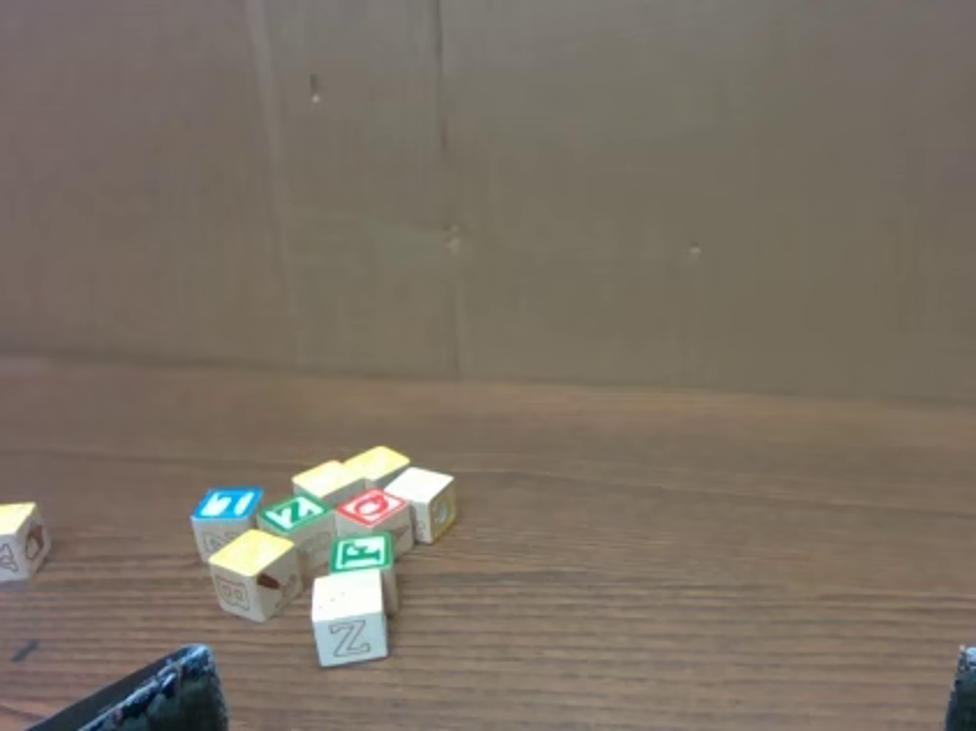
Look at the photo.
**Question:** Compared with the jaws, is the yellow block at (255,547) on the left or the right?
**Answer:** Left.

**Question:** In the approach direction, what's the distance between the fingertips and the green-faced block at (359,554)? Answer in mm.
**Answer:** 239 mm.

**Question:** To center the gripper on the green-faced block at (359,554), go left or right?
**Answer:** Left.

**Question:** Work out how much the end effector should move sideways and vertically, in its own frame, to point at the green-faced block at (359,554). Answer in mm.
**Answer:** 112 mm left, 148 mm down.

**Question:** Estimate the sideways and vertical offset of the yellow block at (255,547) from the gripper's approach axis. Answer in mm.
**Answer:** 166 mm left, 147 mm down.

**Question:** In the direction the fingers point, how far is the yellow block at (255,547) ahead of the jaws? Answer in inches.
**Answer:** 9.6 in.

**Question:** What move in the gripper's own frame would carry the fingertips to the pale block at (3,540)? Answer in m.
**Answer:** 0.304 m left, 0.150 m down, 0.252 m forward.

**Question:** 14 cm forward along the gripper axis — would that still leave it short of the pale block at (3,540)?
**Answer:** Yes.

